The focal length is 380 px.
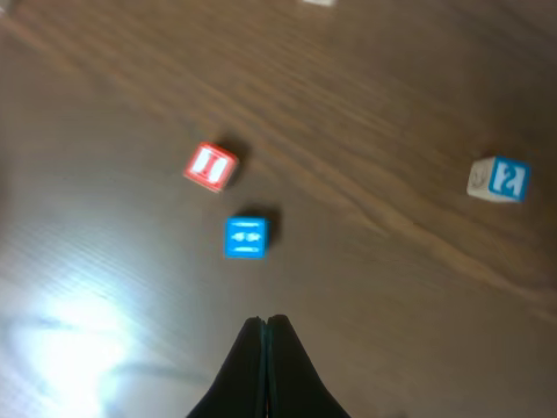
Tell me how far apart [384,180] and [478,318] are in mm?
146

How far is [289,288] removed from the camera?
324mm

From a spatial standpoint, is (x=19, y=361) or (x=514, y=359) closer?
(x=19, y=361)

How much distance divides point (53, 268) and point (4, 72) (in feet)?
0.570

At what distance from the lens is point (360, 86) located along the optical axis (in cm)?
33.1

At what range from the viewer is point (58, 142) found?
0.312 meters

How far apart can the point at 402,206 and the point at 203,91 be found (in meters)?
0.198

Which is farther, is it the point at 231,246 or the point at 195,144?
the point at 195,144

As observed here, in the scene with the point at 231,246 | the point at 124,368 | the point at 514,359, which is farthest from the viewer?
the point at 514,359

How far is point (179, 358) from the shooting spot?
0.317 meters

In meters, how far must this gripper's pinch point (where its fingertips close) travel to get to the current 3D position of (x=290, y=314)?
0.236

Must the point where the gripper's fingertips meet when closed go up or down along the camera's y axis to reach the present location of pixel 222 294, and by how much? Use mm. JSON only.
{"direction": "down", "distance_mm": 38}

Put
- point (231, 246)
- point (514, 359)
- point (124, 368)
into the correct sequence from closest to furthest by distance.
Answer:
point (231, 246) < point (124, 368) < point (514, 359)

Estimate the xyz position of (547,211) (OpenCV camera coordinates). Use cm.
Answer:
(23.7, 0.3, 34.1)

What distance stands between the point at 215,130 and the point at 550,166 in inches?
11.71

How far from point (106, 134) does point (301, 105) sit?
169 millimetres

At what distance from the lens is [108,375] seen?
0.312 meters

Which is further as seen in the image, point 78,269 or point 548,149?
point 548,149

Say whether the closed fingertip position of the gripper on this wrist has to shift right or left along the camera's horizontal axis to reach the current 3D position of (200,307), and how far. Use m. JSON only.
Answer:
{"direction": "left", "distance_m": 0.062}

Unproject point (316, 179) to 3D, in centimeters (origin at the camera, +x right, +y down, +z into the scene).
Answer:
(3.2, -2.6, 32.7)

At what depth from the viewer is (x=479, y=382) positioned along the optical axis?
0.335 m

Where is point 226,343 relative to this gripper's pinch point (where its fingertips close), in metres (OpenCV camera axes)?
(-0.040, 0.080, 0.225)

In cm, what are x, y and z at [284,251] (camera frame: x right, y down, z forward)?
(0.5, 3.6, 32.4)

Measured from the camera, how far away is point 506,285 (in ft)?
1.108

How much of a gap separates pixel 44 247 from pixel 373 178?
11.33 inches

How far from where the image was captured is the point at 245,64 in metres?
0.324

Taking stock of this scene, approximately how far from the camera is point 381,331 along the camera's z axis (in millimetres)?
329
